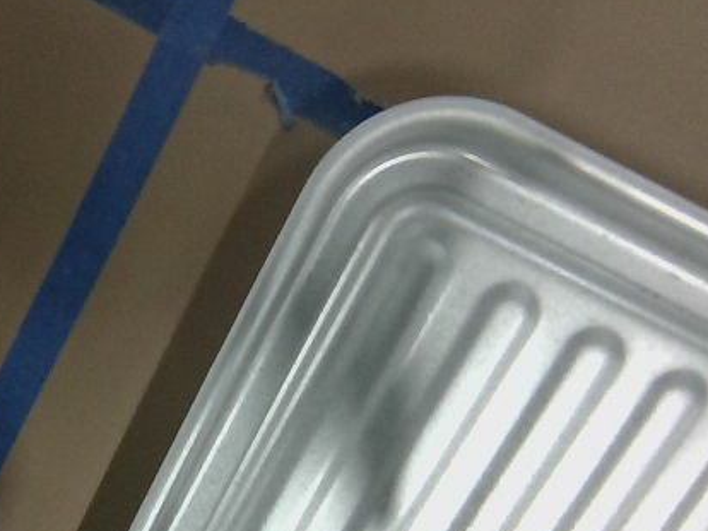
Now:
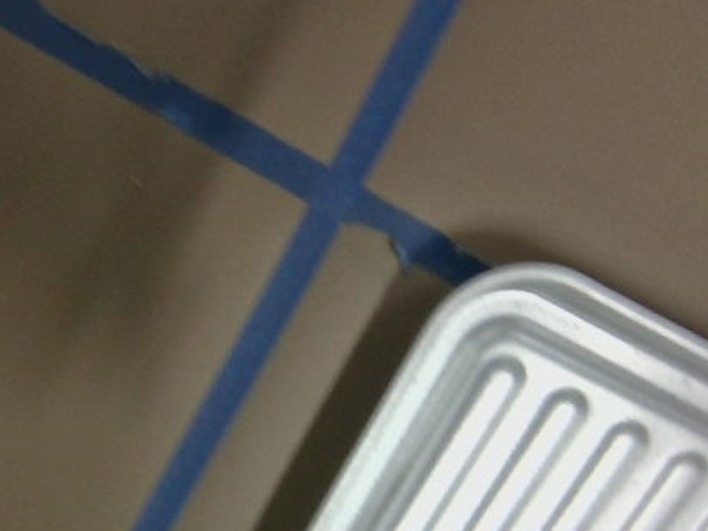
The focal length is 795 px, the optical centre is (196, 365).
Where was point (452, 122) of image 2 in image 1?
out of view
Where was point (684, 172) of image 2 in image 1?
out of view
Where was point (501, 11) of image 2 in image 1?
out of view
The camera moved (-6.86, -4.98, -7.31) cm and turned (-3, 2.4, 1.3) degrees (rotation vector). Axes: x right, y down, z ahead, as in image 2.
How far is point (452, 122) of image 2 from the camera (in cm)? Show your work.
Match in image 1: out of view, so can't triangulate
Depth by eye ≈ 20.9 cm
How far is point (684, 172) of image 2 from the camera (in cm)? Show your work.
Match in image 1: out of view, so can't triangulate
Depth by eye ≈ 21.1 cm
